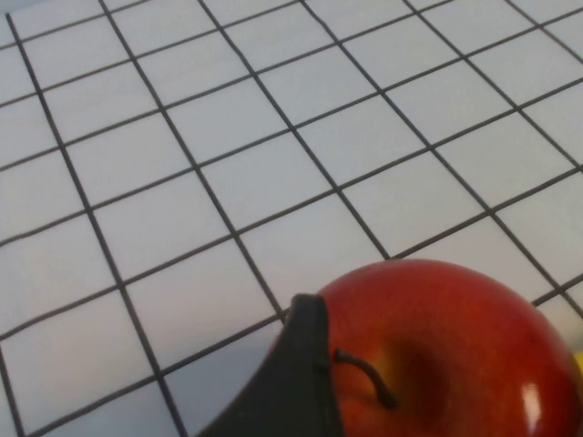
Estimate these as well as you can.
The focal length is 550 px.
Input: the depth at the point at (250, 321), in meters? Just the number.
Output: 0.199
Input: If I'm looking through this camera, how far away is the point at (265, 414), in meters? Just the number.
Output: 0.068
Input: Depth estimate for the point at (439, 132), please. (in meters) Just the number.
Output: 0.244
